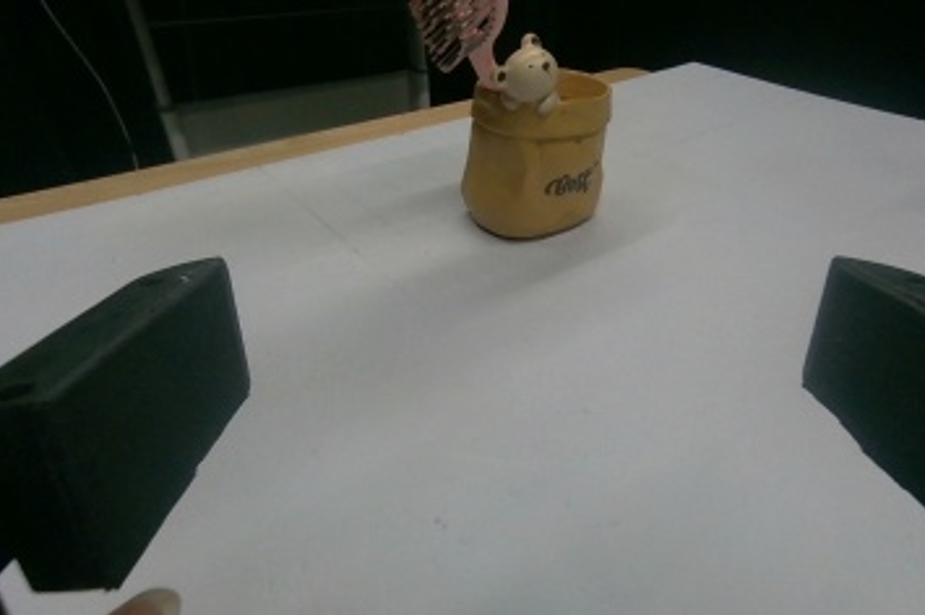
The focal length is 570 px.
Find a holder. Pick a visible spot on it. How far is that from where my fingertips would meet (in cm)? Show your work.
Where the fingertips would meet: at (523, 289), depth ≈ 10.8 cm
Holder: at (532, 157), depth ≈ 29.9 cm
Ahead = object depth − fingertip depth = 29.9 − 10.8 = 19.1 cm
Right of the fingertips ≈ 1.3 cm
Down from the fingertips ≈ -7.8 cm
Distance = √(ahead² + right² + down²) = √(19.1² + 1.3² + (-7.8)²) = 20.7 cm
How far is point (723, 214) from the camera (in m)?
0.364
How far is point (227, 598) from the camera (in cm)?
16.0
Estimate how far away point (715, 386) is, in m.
0.235
